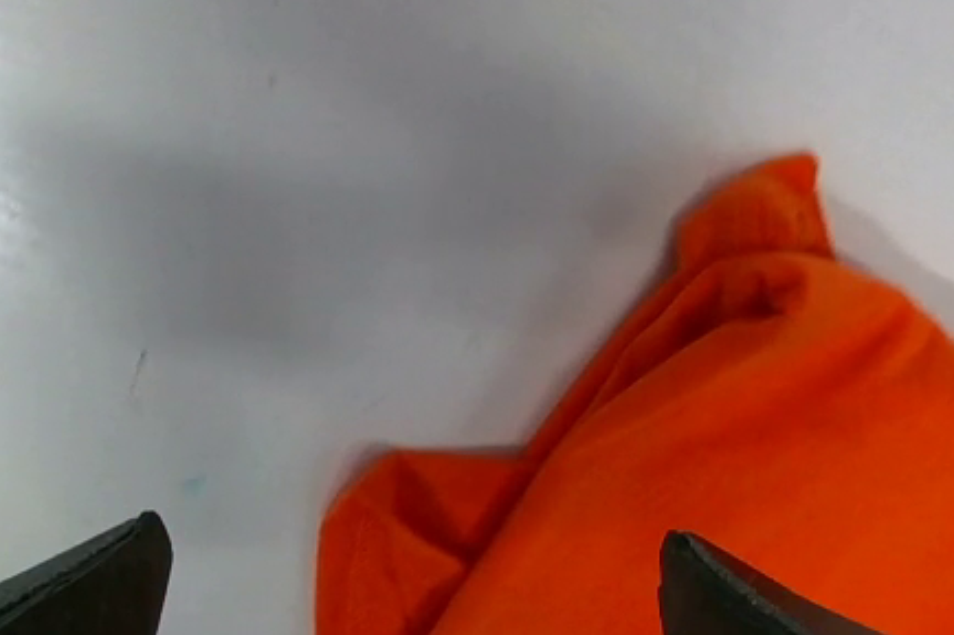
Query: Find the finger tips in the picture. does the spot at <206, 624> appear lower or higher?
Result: Lower
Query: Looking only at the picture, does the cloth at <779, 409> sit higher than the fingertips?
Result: Yes
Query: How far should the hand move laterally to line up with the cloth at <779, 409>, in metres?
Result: 0.091 m right
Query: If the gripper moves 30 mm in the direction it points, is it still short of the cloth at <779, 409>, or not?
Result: Yes
